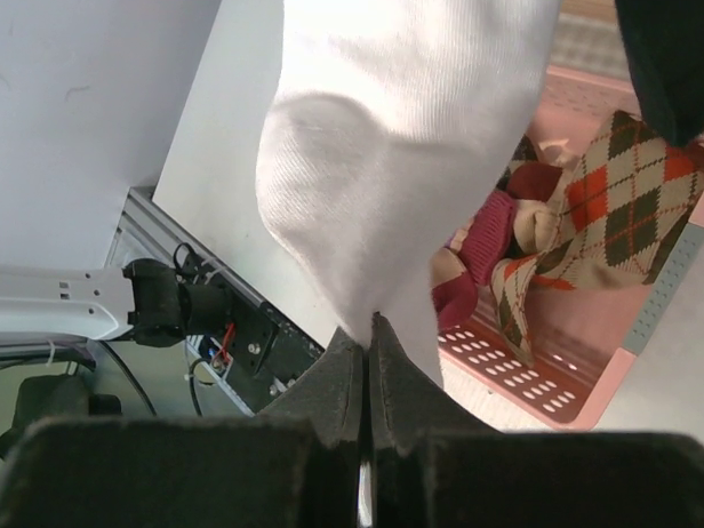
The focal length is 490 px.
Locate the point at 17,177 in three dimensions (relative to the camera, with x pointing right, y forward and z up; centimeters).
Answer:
(-46.2, 69.6, 11.9)

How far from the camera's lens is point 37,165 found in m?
0.70

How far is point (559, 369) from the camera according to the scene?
0.37m

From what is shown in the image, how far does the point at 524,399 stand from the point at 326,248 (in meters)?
0.24

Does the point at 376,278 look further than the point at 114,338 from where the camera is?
No

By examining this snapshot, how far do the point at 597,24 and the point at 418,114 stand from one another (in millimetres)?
342

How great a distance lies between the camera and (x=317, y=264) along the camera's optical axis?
12.6cm

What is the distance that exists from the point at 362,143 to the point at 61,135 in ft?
2.37

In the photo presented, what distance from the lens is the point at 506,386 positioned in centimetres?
32.4

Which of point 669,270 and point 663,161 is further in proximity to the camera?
point 663,161

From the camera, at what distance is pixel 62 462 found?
0.03m

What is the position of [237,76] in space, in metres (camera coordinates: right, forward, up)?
(-0.153, 0.665, 0.252)

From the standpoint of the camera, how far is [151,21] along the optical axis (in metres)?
0.71

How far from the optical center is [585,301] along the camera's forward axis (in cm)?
36.8

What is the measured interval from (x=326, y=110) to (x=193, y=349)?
59.4 cm

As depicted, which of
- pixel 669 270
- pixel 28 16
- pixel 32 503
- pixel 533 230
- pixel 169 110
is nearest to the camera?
pixel 32 503

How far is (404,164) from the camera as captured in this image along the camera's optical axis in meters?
0.13
